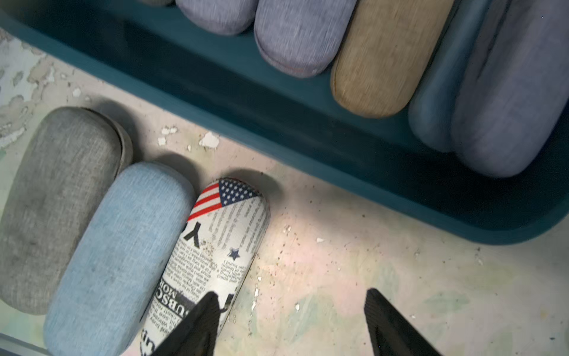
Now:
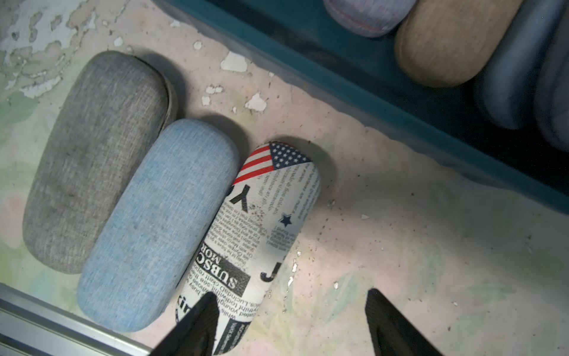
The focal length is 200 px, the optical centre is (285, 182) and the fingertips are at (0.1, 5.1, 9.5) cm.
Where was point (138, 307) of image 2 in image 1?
[101, 344]
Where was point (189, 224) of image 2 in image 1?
[144, 263]
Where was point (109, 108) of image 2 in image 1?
[63, 161]
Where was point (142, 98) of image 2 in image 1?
[93, 150]
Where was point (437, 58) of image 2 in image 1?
[364, 96]
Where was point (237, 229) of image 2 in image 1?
[190, 264]
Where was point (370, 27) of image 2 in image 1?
[301, 71]
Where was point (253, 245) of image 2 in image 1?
[205, 279]
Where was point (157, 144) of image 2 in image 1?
[111, 190]
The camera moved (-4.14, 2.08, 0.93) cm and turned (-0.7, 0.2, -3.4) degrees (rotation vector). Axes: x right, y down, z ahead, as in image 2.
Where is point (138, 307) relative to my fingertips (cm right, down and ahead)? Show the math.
In image 1: (101, 344)
Lens distortion: small
With the camera's turn undone = (101, 344) rotated by (0.7, -0.2, 3.4) degrees = (92, 329)
Parallax in x = 92 - 138 = -46 px
Pixels from centre = 92 - 285 = -193 px
Depth = (focal length * move right - pixels from centre * move ahead) / parallax = (200 * (-4.14) - (-193) * 0.93) / (-46) = (-828 - (-179.49)) / (-46) = -648.51 / (-46) = 14.1 cm
Right of the camera ~ -10.4 cm
Down from the camera ~ 8.2 cm
From the fingertips = (right, down, depth) - fingertips = (-10.4, 8.2, 14.1) - (0.1, 5.1, 9.5) = (-10.5, 3.1, 4.6) cm
If I closed now, would that point be between the fingertips? no
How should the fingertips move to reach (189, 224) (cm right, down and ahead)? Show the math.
In image 1: (144, 263)
Lens distortion: small
With the camera's turn undone = (144, 263) rotated by (0.7, -0.2, 3.4) degrees = (139, 252)
Parallax in x = 139 - 189 = -50 px
Pixels from centre = 139 - 285 = -146 px
Depth = (focal length * move right - pixels from centre * move ahead) / parallax = (200 * (-4.14) - (-146) * 0.93) / (-50) = (-828 - (-135.78)) / (-50) = -692.22 / (-50) = 13.8 cm
Right of the camera ~ -6.6 cm
Down from the camera ~ 2.7 cm
From the fingertips = (right, down, depth) - fingertips = (-6.6, 2.7, 13.8) - (0.1, 5.1, 9.5) = (-6.7, -2.4, 4.3) cm
If I closed now, would that point be between the fingertips? no
